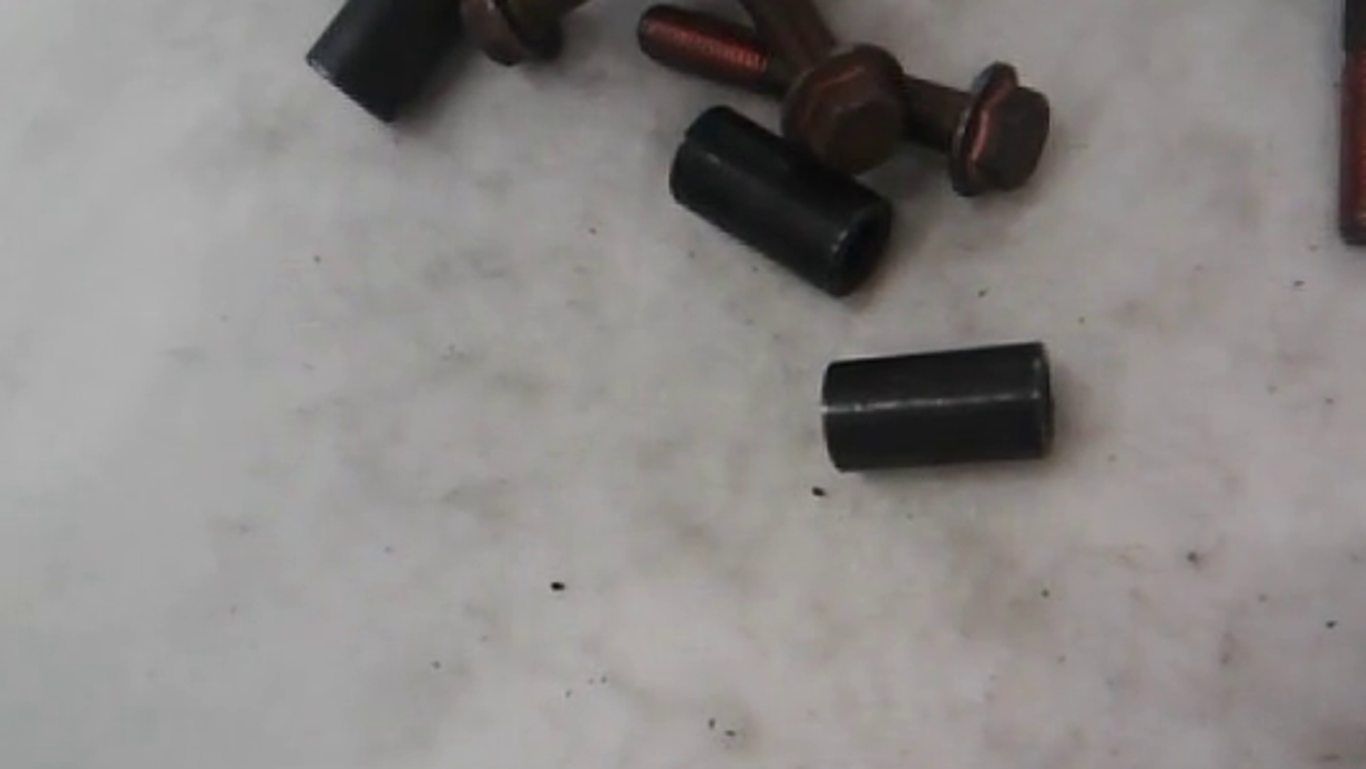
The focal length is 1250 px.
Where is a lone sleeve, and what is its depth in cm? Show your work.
Location: (938, 407)
Edges: (822, 416), (1054, 400)
Size in pixels = sqrt((1054 - 822)**2 + (416 - 400)**2) = 233 px
Actual size ~ 3.5 cm
Depth = focal length * actual size / size in pixels = 1250 * 3.5 / 233 = 18.8 cm
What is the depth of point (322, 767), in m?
0.223
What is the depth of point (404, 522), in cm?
22.5
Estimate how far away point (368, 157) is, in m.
0.236
